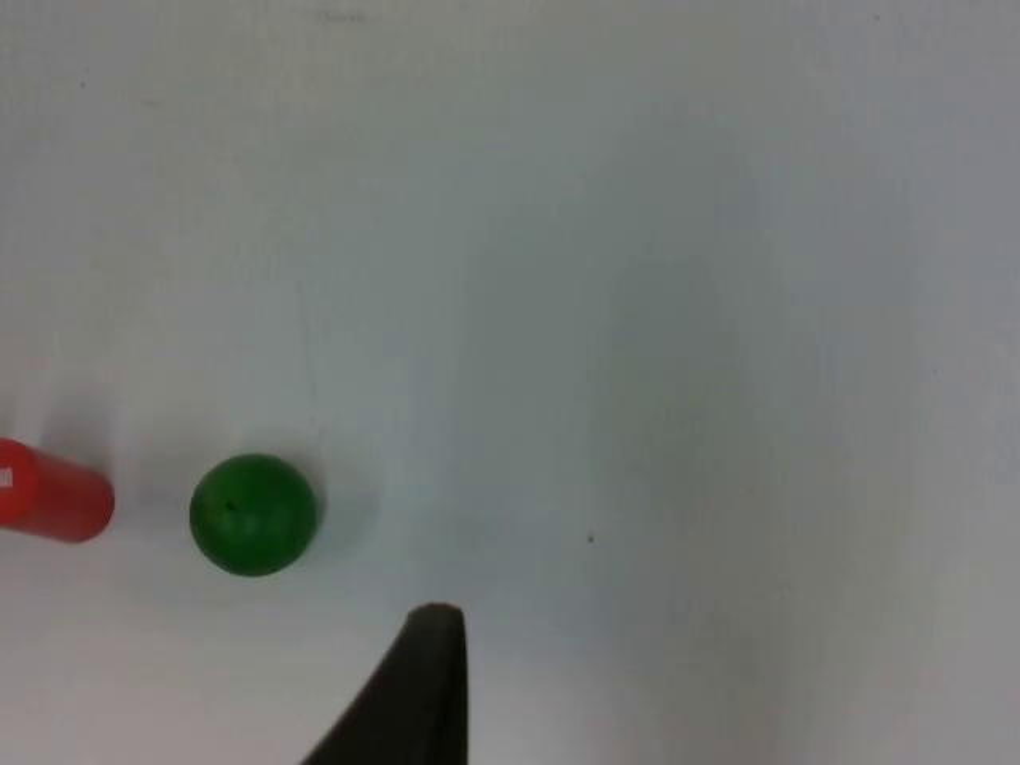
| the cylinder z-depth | 33.2 centimeters |
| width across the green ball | 4.2 centimeters |
